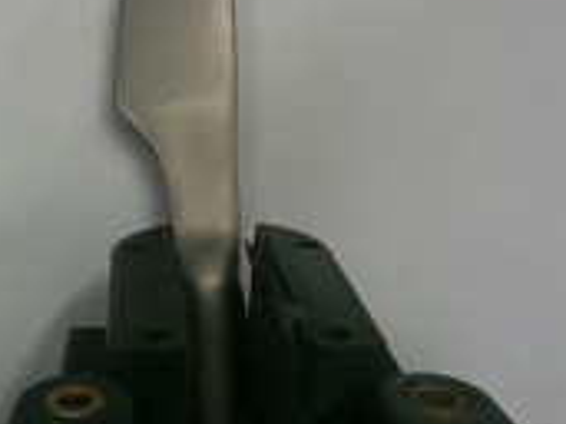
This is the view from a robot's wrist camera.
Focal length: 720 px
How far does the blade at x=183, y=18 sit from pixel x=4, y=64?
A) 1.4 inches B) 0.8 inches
A)
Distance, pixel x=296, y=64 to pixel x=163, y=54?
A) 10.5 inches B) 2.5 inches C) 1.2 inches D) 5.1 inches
C)
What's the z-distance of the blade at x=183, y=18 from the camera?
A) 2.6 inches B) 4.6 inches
B)
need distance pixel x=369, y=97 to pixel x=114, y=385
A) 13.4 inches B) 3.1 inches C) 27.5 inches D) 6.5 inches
B)
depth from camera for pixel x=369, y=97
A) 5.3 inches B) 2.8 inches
A)
